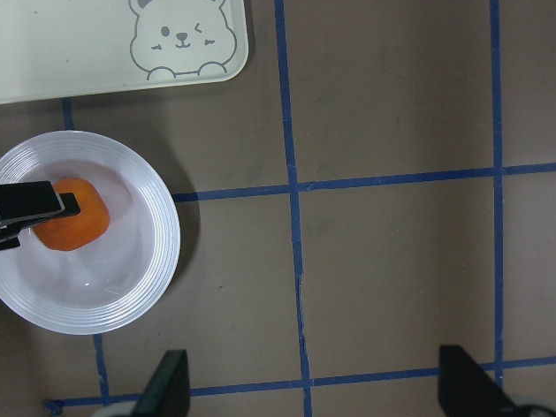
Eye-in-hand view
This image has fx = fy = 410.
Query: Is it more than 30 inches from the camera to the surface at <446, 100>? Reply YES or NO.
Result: NO.
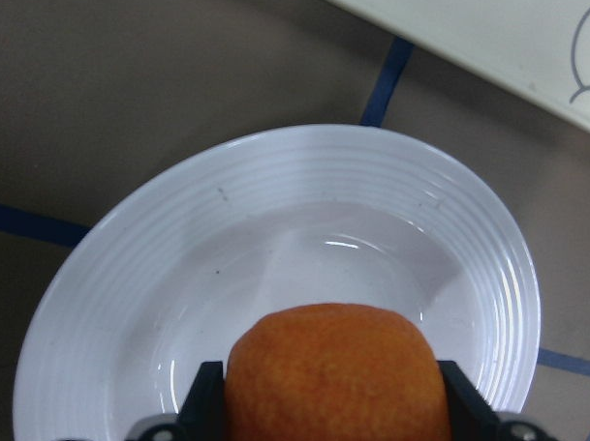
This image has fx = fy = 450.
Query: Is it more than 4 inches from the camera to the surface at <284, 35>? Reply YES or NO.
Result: YES.
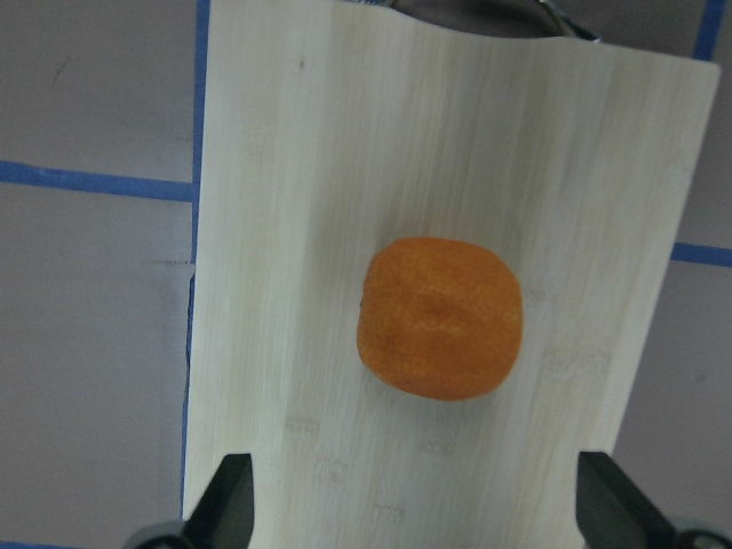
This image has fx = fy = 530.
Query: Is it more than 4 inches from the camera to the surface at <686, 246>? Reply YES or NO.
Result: YES.
